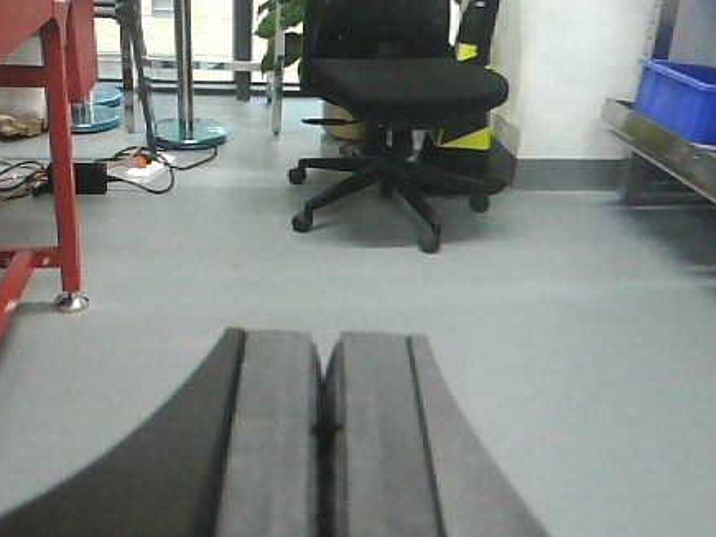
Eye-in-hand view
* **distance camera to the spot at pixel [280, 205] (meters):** 2.48
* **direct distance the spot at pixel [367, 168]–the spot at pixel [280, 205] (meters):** 0.30
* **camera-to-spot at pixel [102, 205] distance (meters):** 2.41
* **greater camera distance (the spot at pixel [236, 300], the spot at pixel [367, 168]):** spot at pixel [367, 168]
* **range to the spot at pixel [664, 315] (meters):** 2.01
